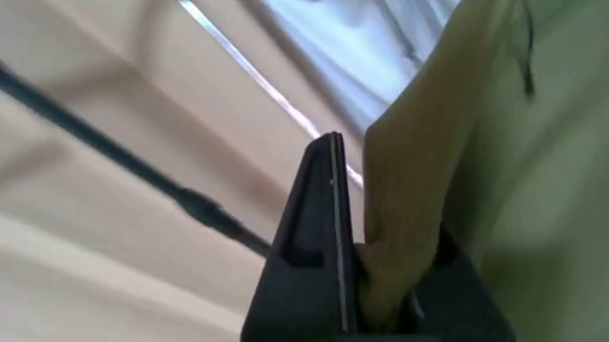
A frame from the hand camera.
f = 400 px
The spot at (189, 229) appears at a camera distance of sixty-nine centimetres.
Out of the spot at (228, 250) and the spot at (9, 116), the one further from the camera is the spot at (228, 250).
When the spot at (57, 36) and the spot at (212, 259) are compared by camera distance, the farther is the spot at (212, 259).
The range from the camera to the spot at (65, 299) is sixty-eight centimetres.
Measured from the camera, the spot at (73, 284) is sixty-seven centimetres away.
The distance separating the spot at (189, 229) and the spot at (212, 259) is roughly nine centimetres.
